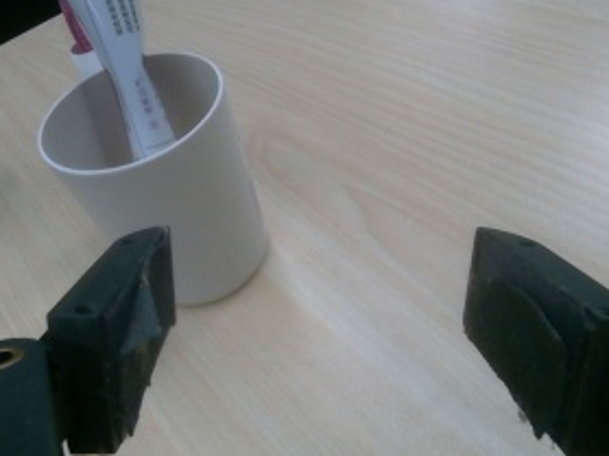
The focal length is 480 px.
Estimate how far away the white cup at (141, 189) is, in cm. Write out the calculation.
Actual span ≈ 6.5 cm
Opposite edges: (83, 206), (242, 160)
Span in the image = √((242 - 83)² + (206 - 160)²) = 166 px
Depth = focal length · actual span / span in the image = 480 · 6.5 / 166 = 18.8 cm
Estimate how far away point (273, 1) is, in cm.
43.8
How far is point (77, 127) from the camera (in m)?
0.205
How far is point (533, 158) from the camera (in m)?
0.257
